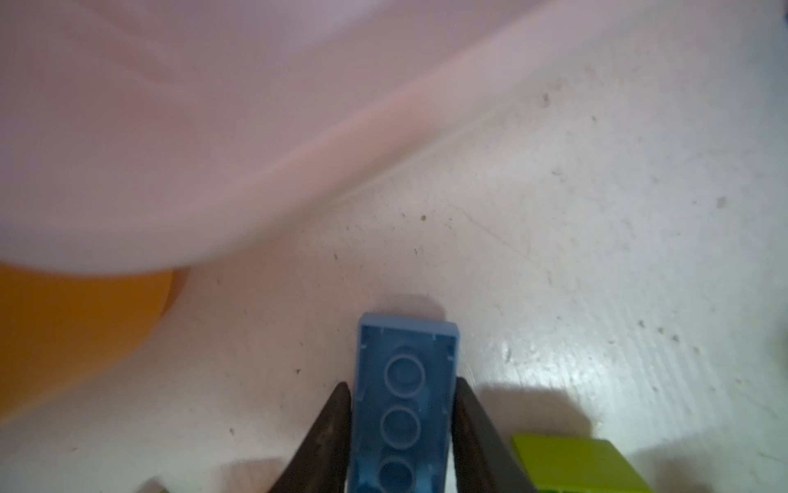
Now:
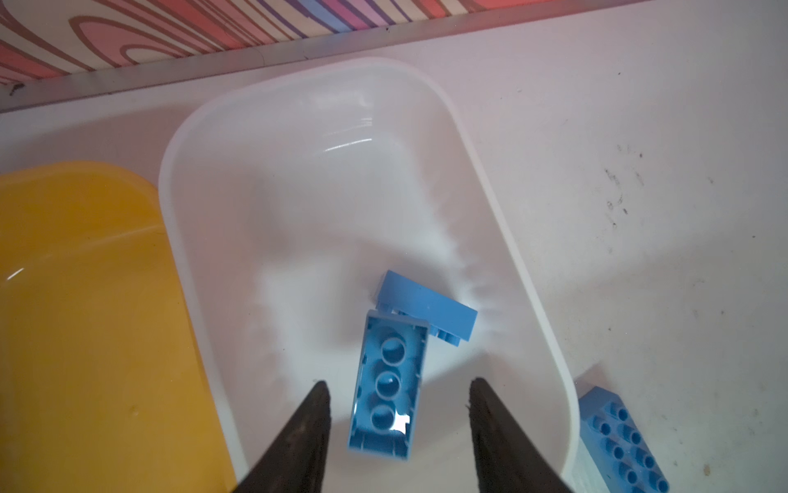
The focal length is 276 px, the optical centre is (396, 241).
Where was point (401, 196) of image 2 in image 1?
out of view
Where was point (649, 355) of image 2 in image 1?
out of view
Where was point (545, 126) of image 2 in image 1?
out of view
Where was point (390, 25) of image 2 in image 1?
out of view
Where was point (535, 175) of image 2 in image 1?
out of view
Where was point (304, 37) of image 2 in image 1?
out of view
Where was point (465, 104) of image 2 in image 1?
out of view
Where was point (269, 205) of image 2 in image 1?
out of view
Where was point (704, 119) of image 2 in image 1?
out of view
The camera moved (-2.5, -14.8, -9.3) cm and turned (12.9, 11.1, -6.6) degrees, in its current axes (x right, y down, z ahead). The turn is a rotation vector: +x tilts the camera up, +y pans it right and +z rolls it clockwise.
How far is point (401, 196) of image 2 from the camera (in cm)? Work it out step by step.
Match in image 1: out of view, so can't triangulate
Estimated depth: about 21.5 cm
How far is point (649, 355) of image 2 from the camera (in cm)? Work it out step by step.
Match in image 1: out of view, so can't triangulate
Estimated depth: about 22.3 cm
